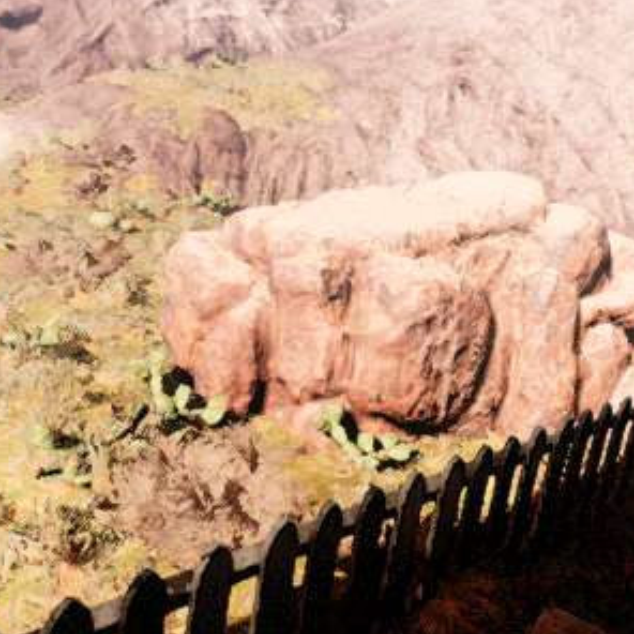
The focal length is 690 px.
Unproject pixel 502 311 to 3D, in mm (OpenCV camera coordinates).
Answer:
(1610, -52, 5741)

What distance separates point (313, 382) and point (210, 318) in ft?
3.33

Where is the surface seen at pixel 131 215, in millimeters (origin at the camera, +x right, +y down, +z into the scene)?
(-2838, -1682, 11656)

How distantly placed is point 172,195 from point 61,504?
884 centimetres

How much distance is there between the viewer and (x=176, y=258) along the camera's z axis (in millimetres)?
6108

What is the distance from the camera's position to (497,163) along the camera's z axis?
12.5m

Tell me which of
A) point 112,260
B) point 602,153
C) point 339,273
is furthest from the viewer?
point 602,153

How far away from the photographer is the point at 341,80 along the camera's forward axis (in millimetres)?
16047

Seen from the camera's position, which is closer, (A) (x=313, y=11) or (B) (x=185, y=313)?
(B) (x=185, y=313)

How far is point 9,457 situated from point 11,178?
8.57 meters

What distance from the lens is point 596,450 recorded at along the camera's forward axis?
14.3 ft

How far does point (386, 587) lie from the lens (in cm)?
341

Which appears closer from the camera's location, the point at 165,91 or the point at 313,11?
the point at 165,91

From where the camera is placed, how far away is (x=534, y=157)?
12300 mm

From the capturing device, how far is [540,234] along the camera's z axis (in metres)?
5.95

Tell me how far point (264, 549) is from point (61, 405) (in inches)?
123

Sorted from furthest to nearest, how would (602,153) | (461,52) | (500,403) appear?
1. (461,52)
2. (602,153)
3. (500,403)

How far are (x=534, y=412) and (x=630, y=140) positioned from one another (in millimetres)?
8440

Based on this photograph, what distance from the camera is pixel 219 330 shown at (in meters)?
5.55

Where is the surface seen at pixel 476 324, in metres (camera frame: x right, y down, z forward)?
(1.28, 0.05, 5.33)

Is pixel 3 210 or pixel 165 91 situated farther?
pixel 165 91

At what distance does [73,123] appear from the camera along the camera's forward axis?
49.6 ft

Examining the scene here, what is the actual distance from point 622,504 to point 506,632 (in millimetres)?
1684
